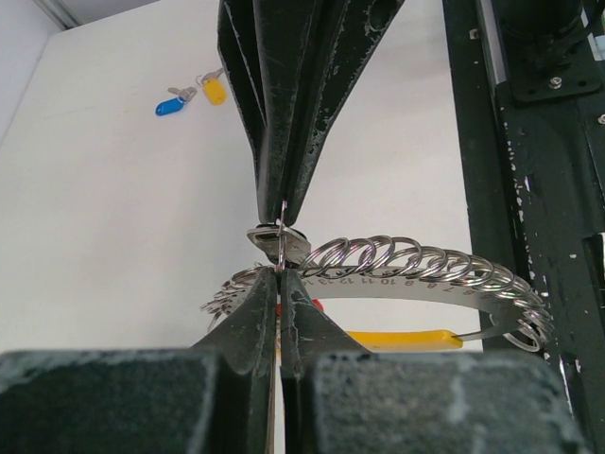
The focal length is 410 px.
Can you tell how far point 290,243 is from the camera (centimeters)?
around 15.1 cm
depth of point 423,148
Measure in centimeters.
around 41.4 cm
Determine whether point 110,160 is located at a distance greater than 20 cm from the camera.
yes
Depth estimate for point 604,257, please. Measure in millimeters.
around 317 mm
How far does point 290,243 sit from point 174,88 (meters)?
around 0.506 m
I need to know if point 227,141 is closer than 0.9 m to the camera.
yes
